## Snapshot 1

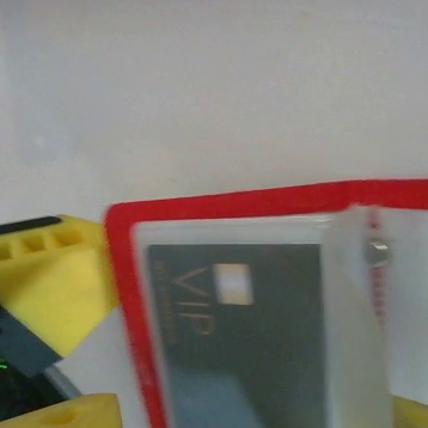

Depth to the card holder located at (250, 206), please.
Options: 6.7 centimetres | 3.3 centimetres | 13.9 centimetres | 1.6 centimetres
13.9 centimetres

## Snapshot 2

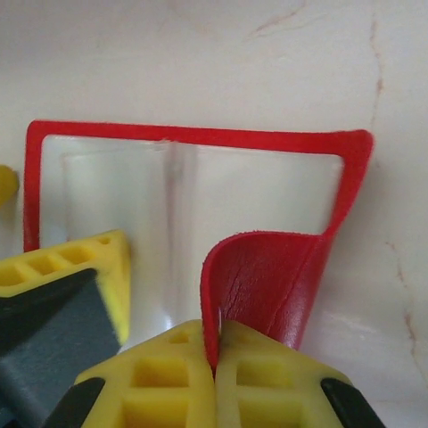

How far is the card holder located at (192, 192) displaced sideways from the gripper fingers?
Left: 0.8 centimetres

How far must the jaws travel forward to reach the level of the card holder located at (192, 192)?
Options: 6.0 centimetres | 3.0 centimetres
6.0 centimetres

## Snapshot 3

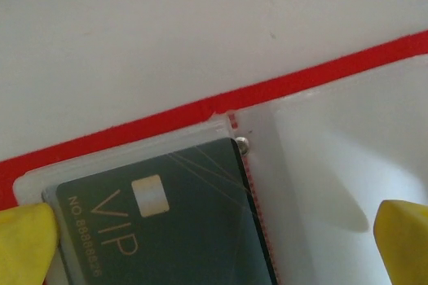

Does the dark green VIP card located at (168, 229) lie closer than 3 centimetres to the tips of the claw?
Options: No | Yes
Yes

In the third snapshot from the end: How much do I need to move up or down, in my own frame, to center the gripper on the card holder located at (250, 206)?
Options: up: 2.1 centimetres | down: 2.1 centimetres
up: 2.1 centimetres

